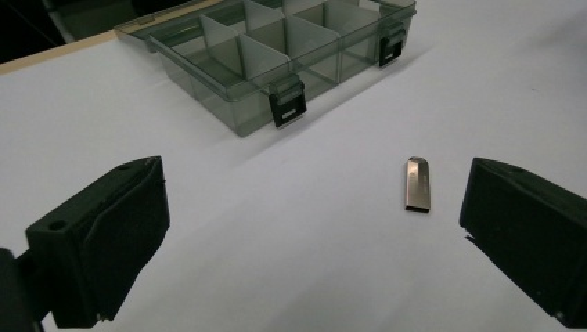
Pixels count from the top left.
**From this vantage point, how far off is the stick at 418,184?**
about 170mm

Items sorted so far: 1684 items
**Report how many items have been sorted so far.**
So far, 1684 items have been sorted.

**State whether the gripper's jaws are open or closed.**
Open

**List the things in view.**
A small metallic USB stick, a grey translucent compartment box with black latches, and two black gripper fingers are in view on or above a white surface.

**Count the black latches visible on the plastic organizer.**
There are two black latches visible.

